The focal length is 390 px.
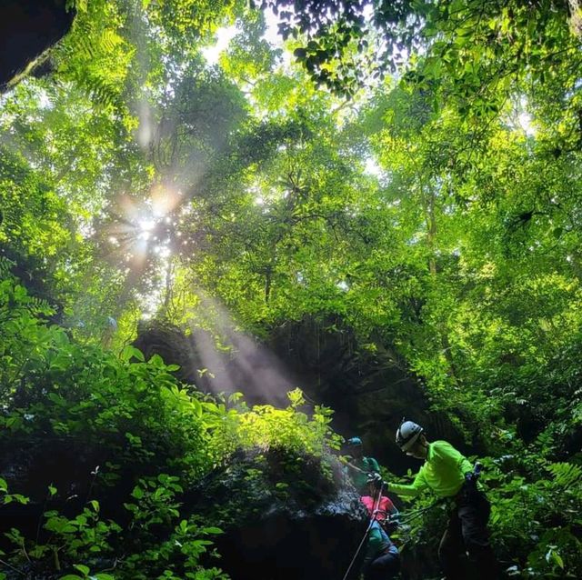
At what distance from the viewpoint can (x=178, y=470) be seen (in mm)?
4930

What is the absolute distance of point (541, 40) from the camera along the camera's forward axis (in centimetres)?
437

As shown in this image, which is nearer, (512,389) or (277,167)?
(512,389)

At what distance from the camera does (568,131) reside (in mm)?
6211

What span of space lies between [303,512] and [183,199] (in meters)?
10.6

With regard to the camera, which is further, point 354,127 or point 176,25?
point 354,127

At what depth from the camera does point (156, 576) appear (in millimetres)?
3447

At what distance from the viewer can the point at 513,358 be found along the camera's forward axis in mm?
14703

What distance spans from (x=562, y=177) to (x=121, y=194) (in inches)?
535

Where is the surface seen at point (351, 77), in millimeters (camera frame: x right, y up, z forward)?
(693, 2433, 4438)

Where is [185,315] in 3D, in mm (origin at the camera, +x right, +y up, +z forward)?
(-3468, -848, 12680)

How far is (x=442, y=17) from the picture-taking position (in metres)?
3.40

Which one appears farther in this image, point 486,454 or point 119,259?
point 119,259

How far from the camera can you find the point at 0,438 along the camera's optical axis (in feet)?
13.4

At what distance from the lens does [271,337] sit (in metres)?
11.4

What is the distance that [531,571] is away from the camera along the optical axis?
390cm

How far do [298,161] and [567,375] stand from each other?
968cm

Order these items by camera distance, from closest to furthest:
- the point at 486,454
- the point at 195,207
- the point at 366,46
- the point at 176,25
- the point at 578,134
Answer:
the point at 366,46
the point at 578,134
the point at 176,25
the point at 486,454
the point at 195,207

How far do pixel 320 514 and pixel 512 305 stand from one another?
36.1 ft

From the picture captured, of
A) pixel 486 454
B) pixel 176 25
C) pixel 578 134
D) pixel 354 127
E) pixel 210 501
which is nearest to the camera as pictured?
pixel 210 501

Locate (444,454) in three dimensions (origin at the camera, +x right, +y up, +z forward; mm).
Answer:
(2012, -2155, 5086)

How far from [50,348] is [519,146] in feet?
42.3

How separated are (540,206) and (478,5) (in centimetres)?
522
